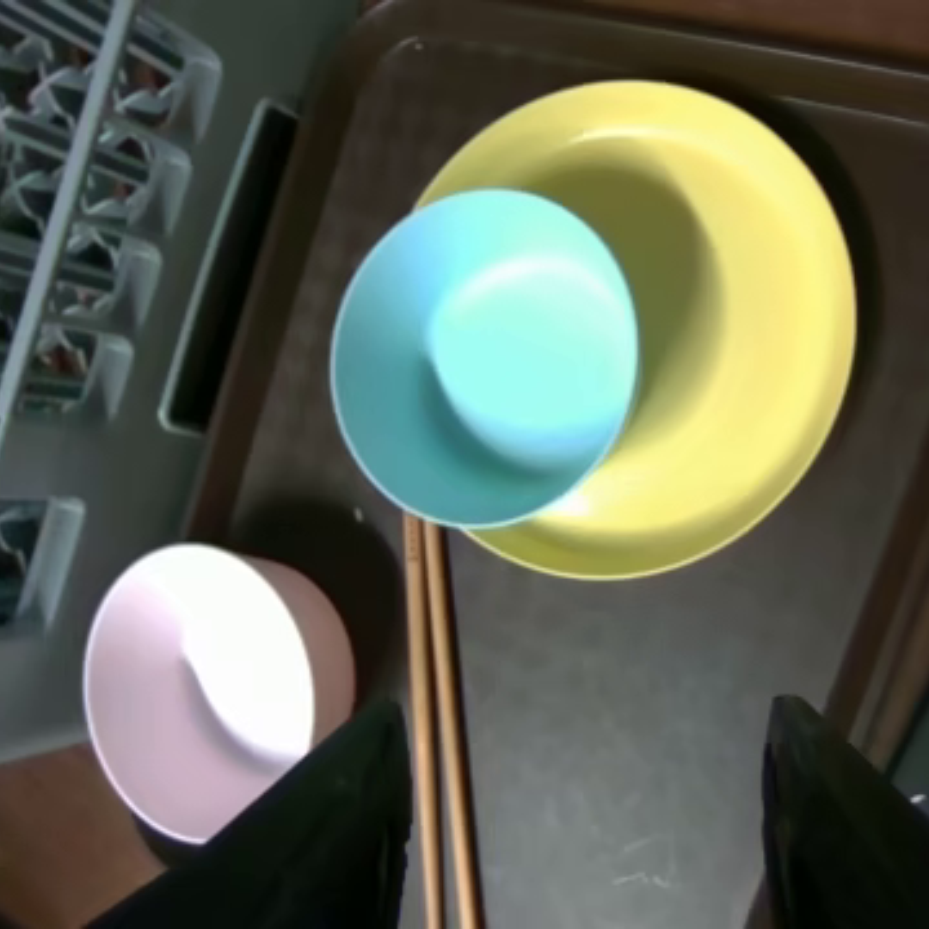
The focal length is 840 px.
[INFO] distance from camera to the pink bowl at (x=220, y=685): 379 mm
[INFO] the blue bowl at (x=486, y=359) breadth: 115 mm
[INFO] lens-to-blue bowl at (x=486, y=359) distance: 341 mm
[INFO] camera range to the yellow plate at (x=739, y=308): 309 mm
